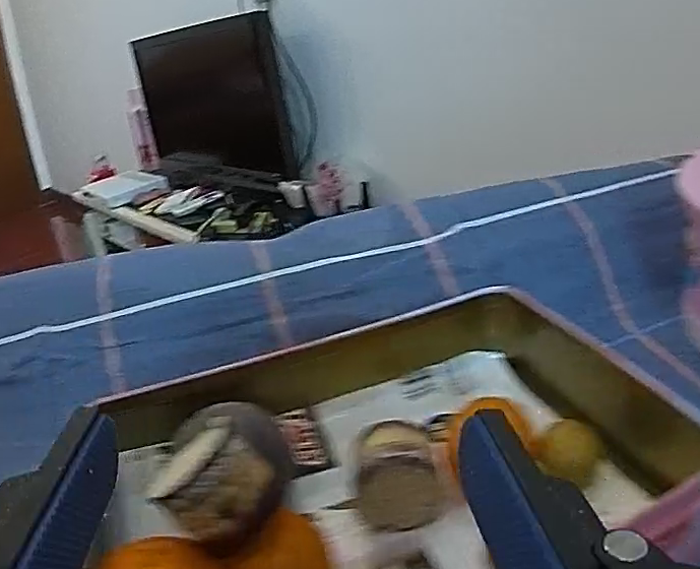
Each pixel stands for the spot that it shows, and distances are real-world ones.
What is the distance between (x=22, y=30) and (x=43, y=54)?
0.47 m

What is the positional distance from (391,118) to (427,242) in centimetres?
116.0

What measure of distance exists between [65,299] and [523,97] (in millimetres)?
1039

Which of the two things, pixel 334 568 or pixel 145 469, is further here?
pixel 145 469

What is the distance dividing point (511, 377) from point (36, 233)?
3.76m

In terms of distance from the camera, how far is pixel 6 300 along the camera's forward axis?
321 mm

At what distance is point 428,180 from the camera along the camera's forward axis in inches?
56.12

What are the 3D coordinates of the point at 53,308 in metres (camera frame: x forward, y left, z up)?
(0.318, 0.163, -0.015)

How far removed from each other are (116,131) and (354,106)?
1655mm

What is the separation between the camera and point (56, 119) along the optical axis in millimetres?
3419

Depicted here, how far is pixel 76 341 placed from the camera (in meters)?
0.31

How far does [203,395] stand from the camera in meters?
0.26

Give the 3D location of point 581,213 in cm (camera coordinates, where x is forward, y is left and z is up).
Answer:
(34.2, -13.4, 3.9)

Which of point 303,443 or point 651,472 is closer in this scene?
point 651,472

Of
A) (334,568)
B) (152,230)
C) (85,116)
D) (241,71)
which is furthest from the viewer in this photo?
(85,116)

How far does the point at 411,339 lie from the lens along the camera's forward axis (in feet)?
0.93

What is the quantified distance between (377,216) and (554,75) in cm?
89.1

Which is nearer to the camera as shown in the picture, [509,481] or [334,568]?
[509,481]

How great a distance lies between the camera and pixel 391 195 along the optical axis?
5.039 feet

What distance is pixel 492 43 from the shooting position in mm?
1156

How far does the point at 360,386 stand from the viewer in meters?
0.29

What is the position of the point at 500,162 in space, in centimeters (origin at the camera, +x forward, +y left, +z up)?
(125.6, -31.5, 25.0)

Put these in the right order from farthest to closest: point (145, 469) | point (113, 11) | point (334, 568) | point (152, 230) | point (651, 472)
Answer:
point (113, 11)
point (152, 230)
point (145, 469)
point (651, 472)
point (334, 568)
